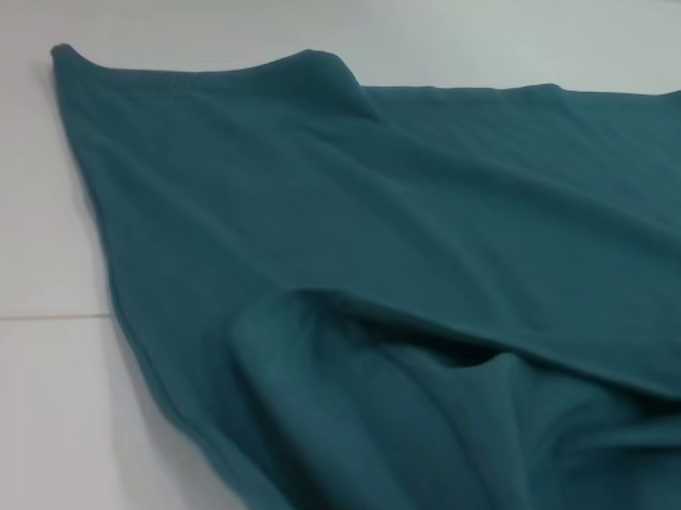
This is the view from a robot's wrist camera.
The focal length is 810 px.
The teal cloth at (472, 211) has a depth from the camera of 434 mm.
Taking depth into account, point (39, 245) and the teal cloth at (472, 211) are 217 mm apart.
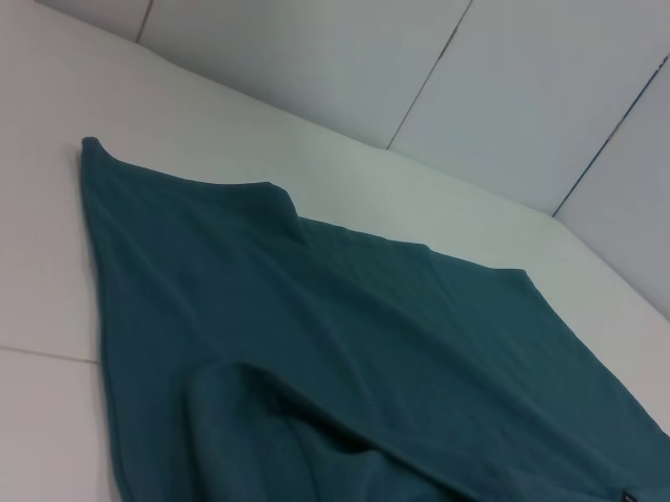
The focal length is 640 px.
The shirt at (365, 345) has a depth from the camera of 457 mm.
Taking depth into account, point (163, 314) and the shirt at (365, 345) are 151 mm apart.
